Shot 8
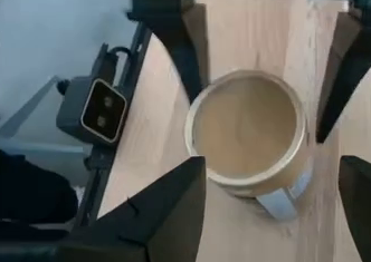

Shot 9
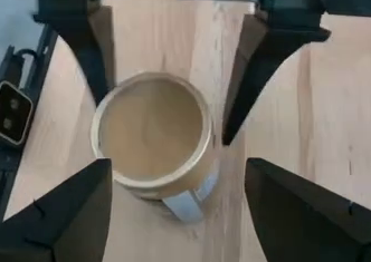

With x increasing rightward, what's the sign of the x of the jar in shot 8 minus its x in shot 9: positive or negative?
positive
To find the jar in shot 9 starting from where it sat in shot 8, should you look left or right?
left
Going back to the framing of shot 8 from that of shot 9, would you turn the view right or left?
left
